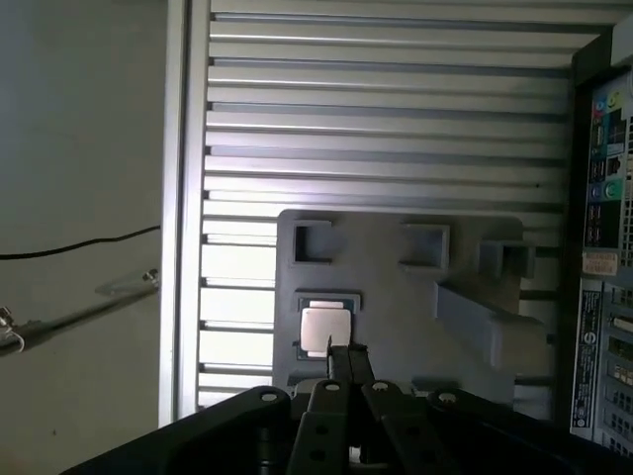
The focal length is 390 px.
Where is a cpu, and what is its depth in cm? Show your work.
Location: (324, 330)
Edge pixels: (300, 332), (350, 332)
Apparent span = 350 − 300 = 50 px
True span ≈ 4.3 cm
Depth = focal length × true span / apparent span = 390 × 4.3 / 50 = 33.5 cm
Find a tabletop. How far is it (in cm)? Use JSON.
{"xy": [375, 120], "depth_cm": 34.8}
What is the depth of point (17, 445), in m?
1.23
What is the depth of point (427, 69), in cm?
34.5
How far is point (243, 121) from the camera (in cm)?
35.0
